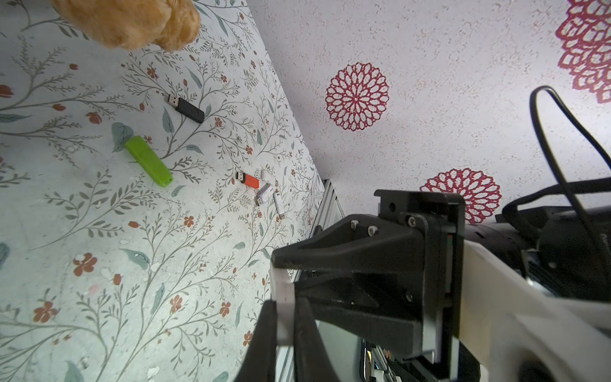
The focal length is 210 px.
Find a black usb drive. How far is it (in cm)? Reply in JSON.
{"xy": [183, 106], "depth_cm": 30.6}
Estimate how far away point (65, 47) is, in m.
0.21
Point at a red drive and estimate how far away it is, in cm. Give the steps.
Pixel: (245, 178)
Edge pixels: (236, 174), (259, 185)
Span in the image = √((259 − 236)² + (185 − 174)²) = 25 px
Physical span ≈ 4.9 cm
Depth = focal length × physical span ÷ span in the image = 210 × 4.9 ÷ 25 = 41.2 cm
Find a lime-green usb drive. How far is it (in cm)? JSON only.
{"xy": [136, 145], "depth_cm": 24.3}
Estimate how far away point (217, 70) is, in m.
0.39
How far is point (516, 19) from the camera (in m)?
0.46
